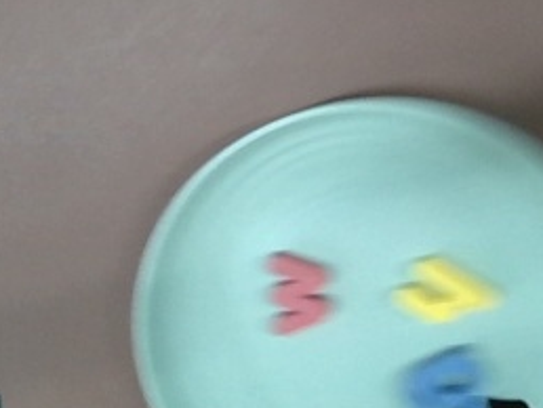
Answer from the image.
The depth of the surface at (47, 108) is 36.1 centimetres.
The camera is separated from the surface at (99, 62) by 35.1 centimetres.
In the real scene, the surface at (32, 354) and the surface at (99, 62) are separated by 14.4 centimetres, point to point.
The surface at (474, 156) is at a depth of 32.5 centimetres.
